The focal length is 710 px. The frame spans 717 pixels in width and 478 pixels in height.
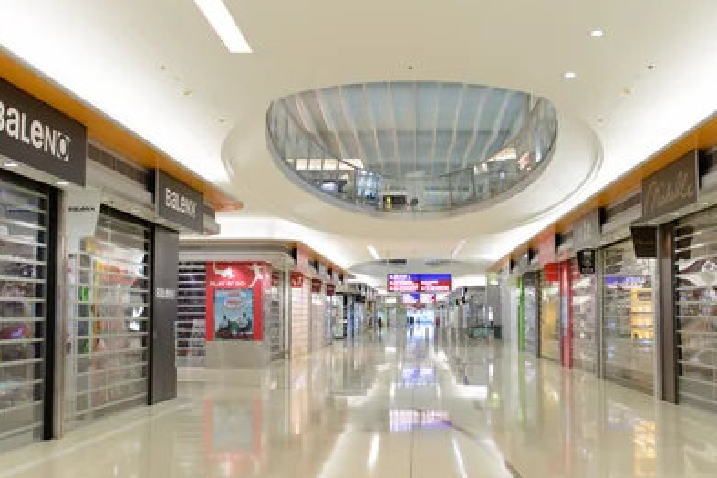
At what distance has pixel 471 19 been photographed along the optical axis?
20.2 ft

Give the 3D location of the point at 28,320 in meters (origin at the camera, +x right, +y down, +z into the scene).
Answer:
(-3.68, 0.92, 8.27)

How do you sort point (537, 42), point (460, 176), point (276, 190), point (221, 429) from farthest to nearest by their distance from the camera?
point (460, 176) → point (276, 190) → point (221, 429) → point (537, 42)

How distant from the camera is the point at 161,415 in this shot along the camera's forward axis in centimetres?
1033

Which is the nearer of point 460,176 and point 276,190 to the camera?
point 276,190

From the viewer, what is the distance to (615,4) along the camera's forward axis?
5.79 metres

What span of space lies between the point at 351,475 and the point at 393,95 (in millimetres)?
13382

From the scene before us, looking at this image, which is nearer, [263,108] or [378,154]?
[263,108]

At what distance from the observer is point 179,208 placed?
36.5ft

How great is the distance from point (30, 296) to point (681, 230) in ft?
29.5

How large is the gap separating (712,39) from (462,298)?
48.4 m

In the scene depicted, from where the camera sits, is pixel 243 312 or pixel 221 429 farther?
pixel 243 312

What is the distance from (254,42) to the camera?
6.75m

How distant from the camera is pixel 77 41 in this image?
6.87 metres

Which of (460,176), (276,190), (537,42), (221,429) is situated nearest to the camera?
(537,42)

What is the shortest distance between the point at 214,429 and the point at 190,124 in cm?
391

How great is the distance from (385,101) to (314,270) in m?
8.92

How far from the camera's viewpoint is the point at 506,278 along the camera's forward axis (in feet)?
96.5

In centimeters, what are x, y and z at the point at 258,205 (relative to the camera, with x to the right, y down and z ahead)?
(-221, -74, 1611)

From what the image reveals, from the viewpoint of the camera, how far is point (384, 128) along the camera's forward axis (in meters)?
21.2

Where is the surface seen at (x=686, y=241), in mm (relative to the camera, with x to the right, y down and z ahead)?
(5000, 39, 10456)

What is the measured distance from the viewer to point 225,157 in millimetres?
11323

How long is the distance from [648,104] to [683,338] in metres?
4.15
